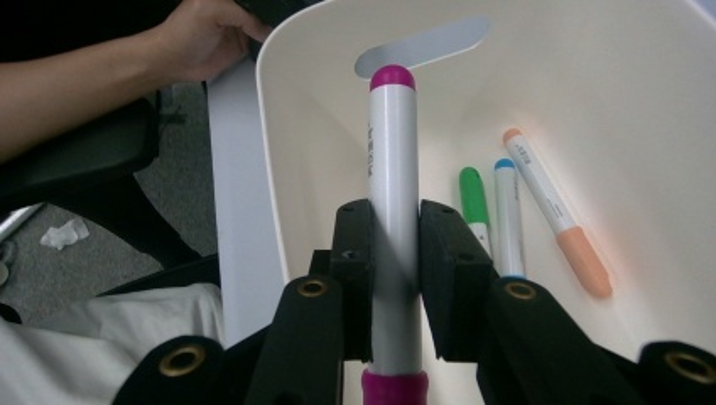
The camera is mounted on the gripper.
The image puts the bin at (x=627, y=102) at a depth of 7.8 inches.
Going straight from the bin at (x=627, y=102) to the marker at (x=392, y=188) covers 6.9 inches.
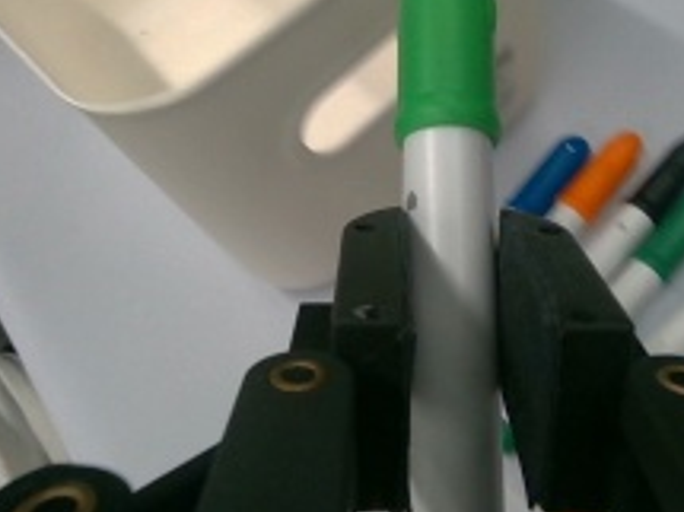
The image puts the green-capped marker at (x=446, y=135) at a depth of 4.3 inches.
Going straight from point (x=211, y=42) to the green-capped marker at (x=446, y=135) covers 12.5 inches.
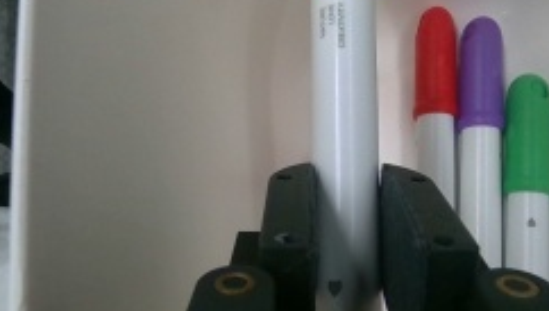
The image puts the yellow-capped marker at (x=345, y=110) at a depth of 4.2 inches.
Going straight from point (x=336, y=66) to the yellow-capped marker at (x=345, y=110) covers 0.4 inches.
